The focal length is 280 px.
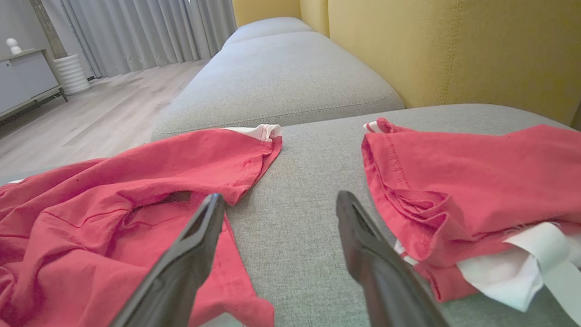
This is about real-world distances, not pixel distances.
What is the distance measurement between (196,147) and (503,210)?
26.8 cm

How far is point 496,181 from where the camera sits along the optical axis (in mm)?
189

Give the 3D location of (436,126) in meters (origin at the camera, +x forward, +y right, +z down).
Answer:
(0.343, 0.174, -0.045)

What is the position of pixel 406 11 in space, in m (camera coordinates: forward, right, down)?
(0.582, 0.232, -0.305)

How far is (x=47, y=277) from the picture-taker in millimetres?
153

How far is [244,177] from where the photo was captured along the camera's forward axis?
258 mm

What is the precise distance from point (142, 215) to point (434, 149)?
9.35 inches

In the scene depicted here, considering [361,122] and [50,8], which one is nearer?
[361,122]

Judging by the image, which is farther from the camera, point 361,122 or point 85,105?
point 85,105

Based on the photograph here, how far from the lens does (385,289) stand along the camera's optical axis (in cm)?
6.8

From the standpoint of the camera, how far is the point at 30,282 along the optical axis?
153mm

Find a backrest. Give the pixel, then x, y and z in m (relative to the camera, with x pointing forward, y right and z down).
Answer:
(479, 22), at (0.456, 0.299, -0.223)

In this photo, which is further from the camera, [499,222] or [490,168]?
[490,168]

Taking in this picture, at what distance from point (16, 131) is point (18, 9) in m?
1.409

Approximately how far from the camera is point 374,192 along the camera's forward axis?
0.216m

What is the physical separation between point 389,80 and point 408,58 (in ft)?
0.312

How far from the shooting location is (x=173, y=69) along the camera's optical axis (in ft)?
10.170

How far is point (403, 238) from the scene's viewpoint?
168mm
